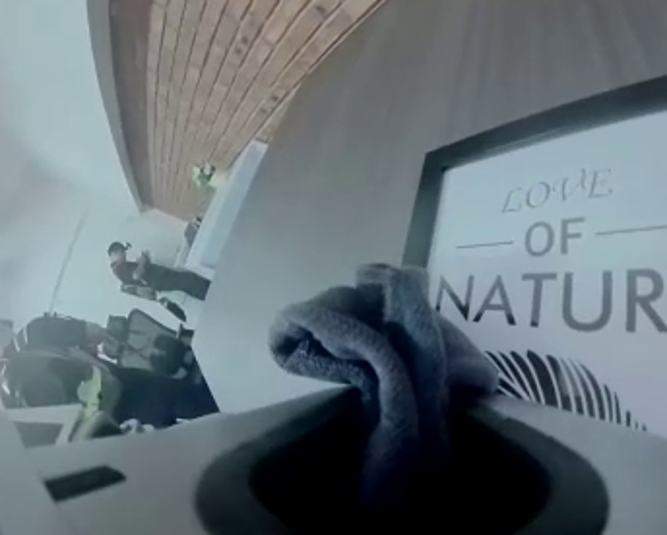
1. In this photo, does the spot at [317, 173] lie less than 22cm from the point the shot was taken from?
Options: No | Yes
No
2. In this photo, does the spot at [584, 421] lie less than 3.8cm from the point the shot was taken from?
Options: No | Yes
No
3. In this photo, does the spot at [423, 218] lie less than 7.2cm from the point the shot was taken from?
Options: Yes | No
No
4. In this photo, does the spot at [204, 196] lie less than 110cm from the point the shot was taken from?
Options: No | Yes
No
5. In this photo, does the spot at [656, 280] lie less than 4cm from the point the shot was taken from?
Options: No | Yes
No
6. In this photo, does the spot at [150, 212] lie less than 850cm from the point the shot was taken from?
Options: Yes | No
Yes
